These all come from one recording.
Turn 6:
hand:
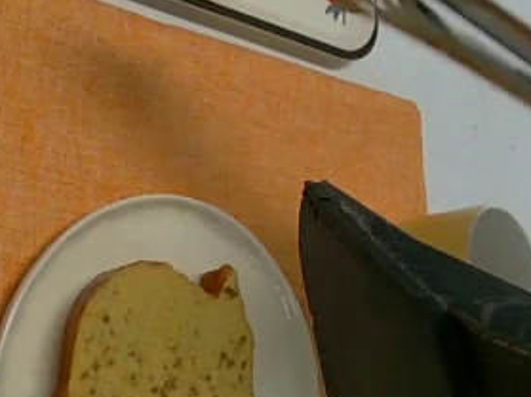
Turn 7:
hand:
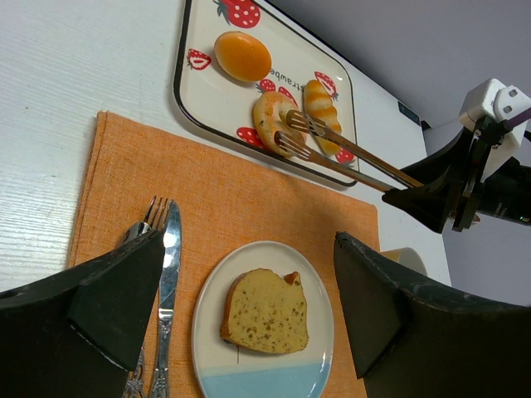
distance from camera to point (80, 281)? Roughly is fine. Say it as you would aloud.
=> nine centimetres
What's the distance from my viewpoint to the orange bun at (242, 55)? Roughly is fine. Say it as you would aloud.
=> forty-three centimetres
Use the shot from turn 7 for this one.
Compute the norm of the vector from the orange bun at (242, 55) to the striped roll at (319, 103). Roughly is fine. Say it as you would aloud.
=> sixteen centimetres
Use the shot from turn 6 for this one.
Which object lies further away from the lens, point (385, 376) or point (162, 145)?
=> point (162, 145)
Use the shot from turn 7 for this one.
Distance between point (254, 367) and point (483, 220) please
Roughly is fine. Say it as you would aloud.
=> sixty-nine centimetres
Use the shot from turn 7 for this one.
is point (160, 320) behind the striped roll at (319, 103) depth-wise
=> no
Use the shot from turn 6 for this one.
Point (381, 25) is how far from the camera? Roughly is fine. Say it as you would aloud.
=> sixty-one centimetres
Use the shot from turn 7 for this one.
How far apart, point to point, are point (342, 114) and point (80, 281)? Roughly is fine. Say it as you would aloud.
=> sixty centimetres
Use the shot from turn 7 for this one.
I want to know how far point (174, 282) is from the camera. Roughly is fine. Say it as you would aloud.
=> thirty-two centimetres
